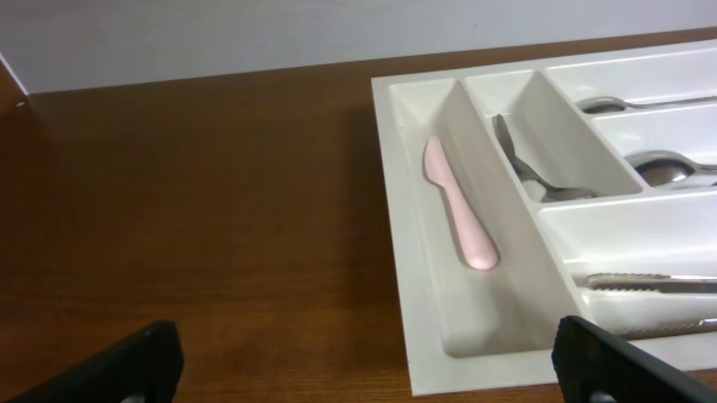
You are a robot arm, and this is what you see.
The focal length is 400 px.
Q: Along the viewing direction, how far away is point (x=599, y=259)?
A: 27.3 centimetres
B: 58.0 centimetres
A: A
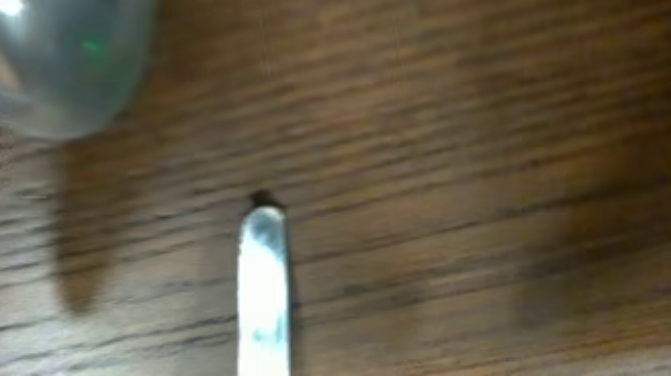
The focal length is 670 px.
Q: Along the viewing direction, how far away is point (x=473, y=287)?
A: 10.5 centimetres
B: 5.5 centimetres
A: A
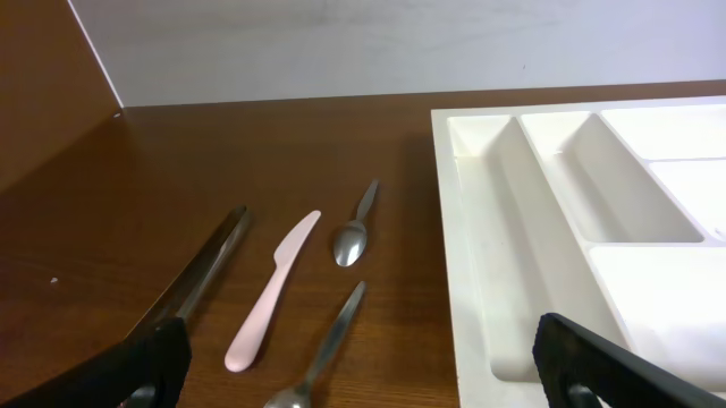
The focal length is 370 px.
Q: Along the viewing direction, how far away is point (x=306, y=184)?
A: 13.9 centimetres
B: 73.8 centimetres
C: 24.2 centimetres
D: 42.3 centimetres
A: D
